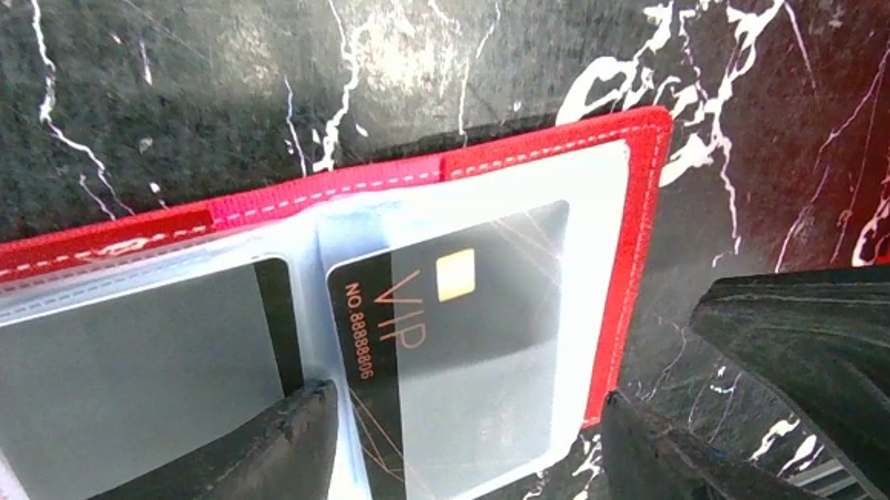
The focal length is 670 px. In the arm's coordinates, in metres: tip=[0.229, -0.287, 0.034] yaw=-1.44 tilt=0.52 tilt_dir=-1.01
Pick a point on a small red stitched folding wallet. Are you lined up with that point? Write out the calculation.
Small red stitched folding wallet: at (60, 356)
Going straight down, the gripper lands at: (438, 362)
Offset right in the image: about -0.073 m
Offset up in the image: about 0.030 m
Image right, in the arm's axes = (cos(yaw), sin(yaw)) = (cos(-1.44), sin(-1.44)) = (0.130, -0.991)
Image up, in the arm's axes = (-sin(yaw), cos(yaw)) = (0.991, 0.130)
Move = offset right * image right + offset up * image up = -0.073 * (0.130, -0.991) + 0.030 * (0.991, 0.130) = (0.020, 0.076) m
New position = tip + move = (0.229, -0.287) + (0.020, 0.076) = (0.249, -0.211) m
Length of the move = sqrt(0.020^2 + 0.076^2) = 0.079 m
Lined up (within 0.02 m)? 0.079 >= 0.02, so no
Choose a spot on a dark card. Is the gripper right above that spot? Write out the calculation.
Dark card: at (445, 302)
Going straight down, the gripper lands at: (438, 362)
Offset right in the image: about 0.002 m
Offset up in the image: about 0.017 m
Image right, in the arm's axes = (cos(yaw), sin(yaw)) = (cos(-1.44), sin(-1.44)) = (0.130, -0.991)
Image up, in the arm's axes = (-sin(yaw), cos(yaw)) = (0.991, 0.130)
Move = offset right * image right + offset up * image up = 0.002 * (0.130, -0.991) + 0.017 * (0.991, 0.130) = (0.017, 0.000) m
New position = tip + move = (0.229, -0.287) + (0.017, 0.000) = (0.246, -0.287) m
Length of the move = sqrt(0.017^2 + 0.000^2) = 0.017 m
Lined up (within 0.02 m)? 0.017 < 0.02, so yes
